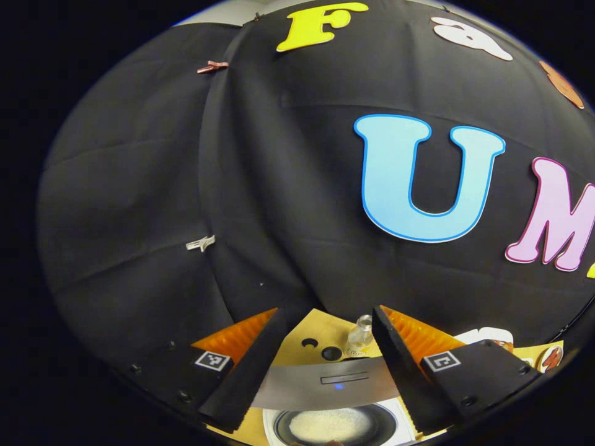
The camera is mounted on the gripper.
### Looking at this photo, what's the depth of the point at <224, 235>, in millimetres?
I'd estimate 634 mm.

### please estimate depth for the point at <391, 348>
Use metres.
Approximately 0.088 m.

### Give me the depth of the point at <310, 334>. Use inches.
Around 19.0 in.

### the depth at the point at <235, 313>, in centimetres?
Estimated at 73.2 cm.

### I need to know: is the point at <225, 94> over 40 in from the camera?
nope

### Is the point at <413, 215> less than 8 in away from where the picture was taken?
nope

